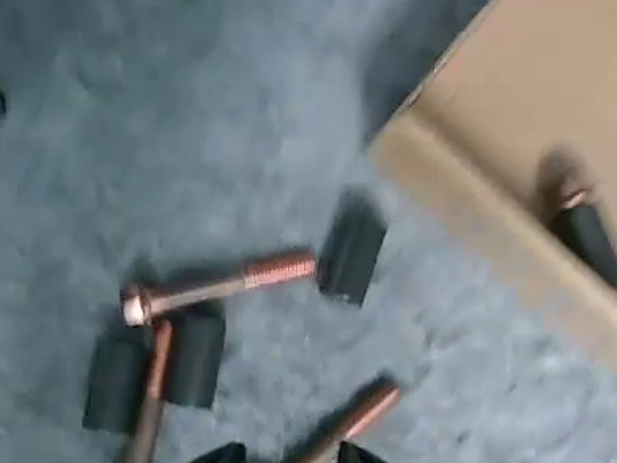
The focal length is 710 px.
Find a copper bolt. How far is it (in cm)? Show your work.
Location: (145, 303)
Endpoints: (123, 307), (315, 266)
Size in the image = sqrt((315 - 123)**2 + (307 - 266)**2) = 196 px
Actual size ~ 7.3 cm
Distance from the camera = focal length * actual size / size in the image = 710 * 7.3 / 196 = 26.4 cm
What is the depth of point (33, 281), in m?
0.27
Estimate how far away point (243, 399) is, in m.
0.27
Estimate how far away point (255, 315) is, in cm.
27.4
